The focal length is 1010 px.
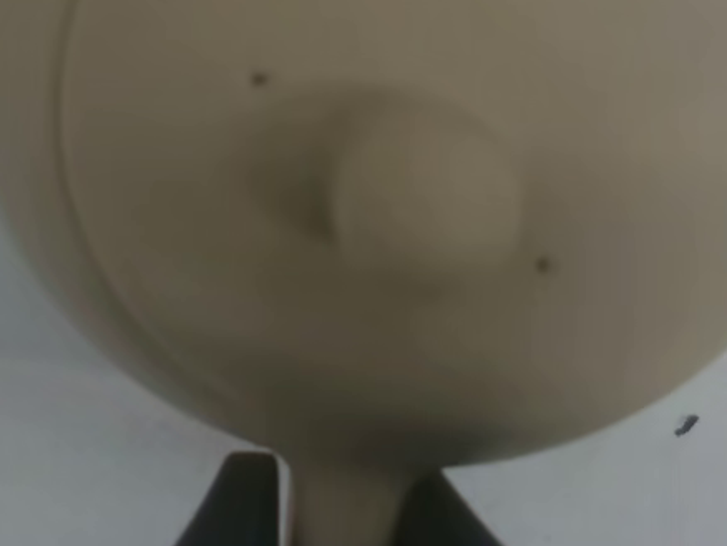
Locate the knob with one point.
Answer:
(419, 198)

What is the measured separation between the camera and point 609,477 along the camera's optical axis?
0.193 m

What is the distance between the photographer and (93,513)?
185 millimetres

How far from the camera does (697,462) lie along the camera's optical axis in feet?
0.627

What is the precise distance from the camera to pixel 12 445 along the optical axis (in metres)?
0.177

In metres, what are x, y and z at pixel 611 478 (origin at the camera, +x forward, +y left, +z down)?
(0.193, -0.045, 0.038)

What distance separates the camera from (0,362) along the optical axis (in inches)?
6.63

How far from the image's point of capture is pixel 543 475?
0.631ft

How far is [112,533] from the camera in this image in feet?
0.616

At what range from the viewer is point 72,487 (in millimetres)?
182
